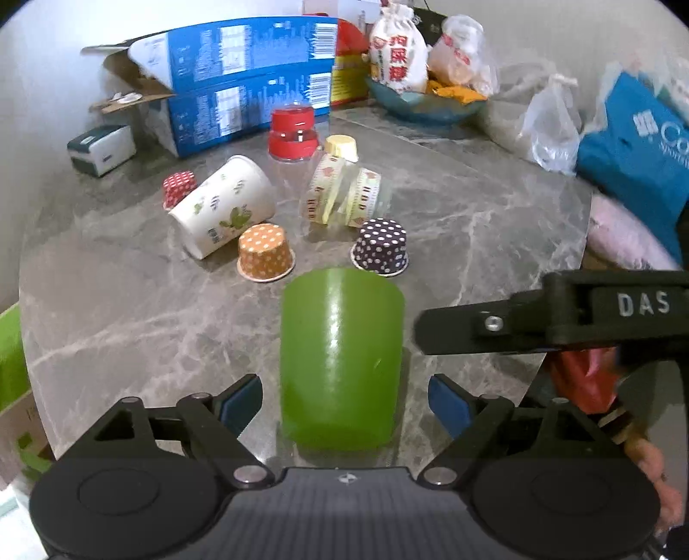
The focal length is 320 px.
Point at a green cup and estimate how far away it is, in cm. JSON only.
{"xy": [340, 339], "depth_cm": 14.1}
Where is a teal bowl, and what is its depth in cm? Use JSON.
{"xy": [410, 106], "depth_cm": 47.0}
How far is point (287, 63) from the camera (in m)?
0.403
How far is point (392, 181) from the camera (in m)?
0.368
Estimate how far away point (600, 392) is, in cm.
50.5
